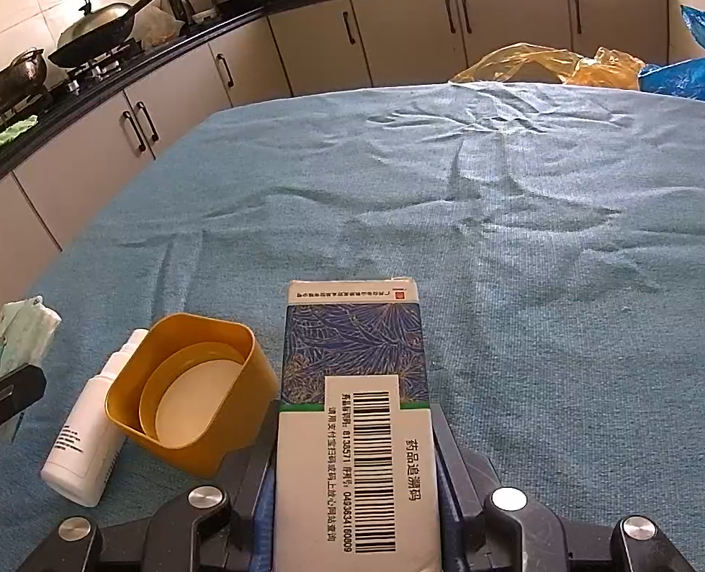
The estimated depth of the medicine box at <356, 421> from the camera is 94 millimetres.
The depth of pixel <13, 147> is 734 millimetres.
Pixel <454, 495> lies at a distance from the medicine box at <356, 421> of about 27 millimetres.
